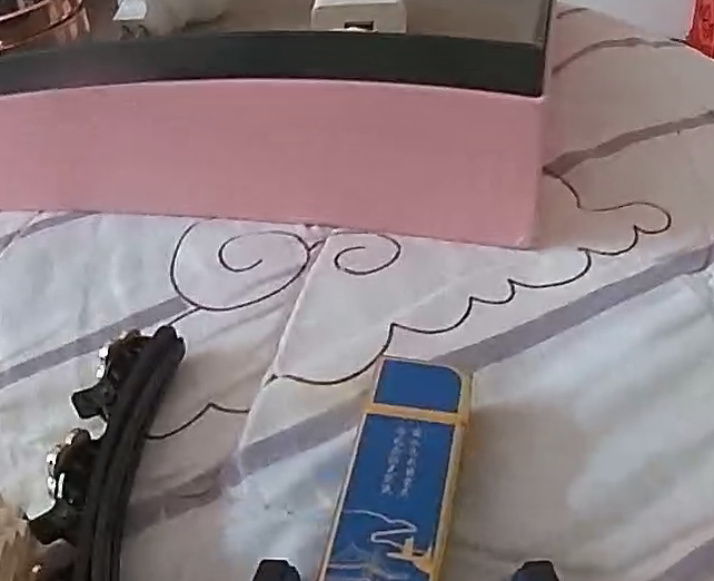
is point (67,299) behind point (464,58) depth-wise yes
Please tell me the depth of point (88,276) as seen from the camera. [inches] Maybe 7.7 in.
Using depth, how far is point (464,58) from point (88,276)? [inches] approx 4.8 in
